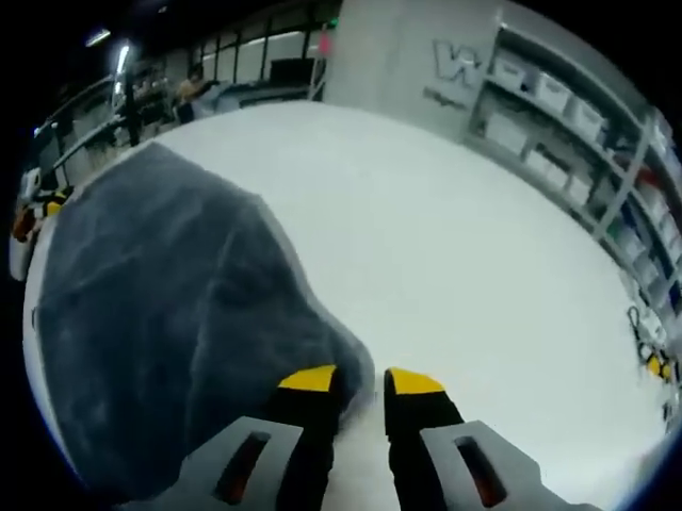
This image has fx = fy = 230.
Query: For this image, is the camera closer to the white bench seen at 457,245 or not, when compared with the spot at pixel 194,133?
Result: yes
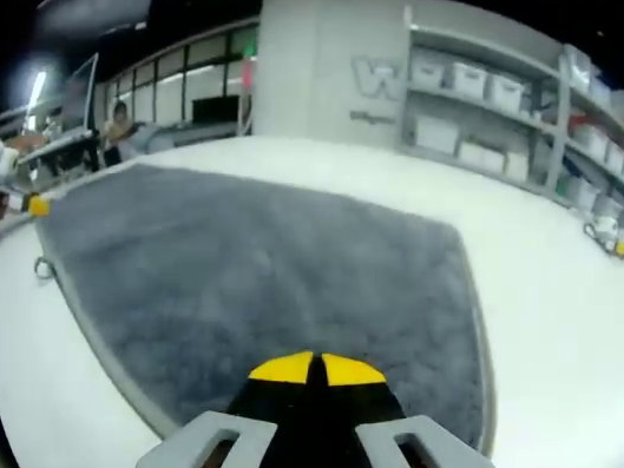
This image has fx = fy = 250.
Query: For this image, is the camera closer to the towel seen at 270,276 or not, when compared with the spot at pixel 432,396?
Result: no
